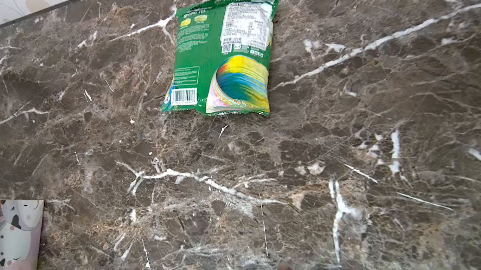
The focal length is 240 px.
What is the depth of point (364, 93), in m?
0.244
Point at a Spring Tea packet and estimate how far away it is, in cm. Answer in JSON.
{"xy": [219, 83], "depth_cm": 26.7}
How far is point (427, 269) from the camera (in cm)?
19.7
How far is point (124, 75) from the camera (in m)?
0.363
